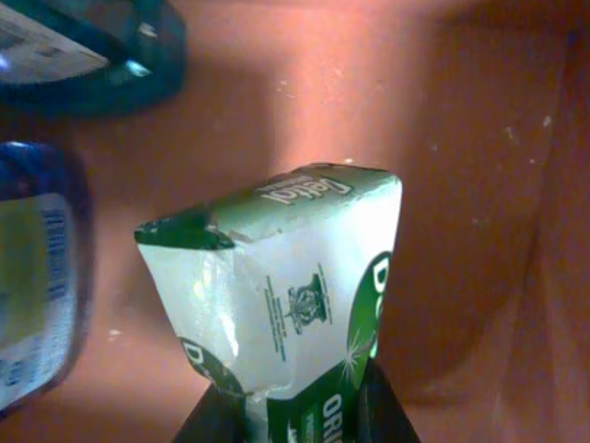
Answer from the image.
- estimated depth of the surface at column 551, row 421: 0.123 m
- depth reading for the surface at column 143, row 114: 0.154 m
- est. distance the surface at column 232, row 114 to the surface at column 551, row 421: 0.125 m
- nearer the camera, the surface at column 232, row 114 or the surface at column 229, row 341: the surface at column 229, row 341
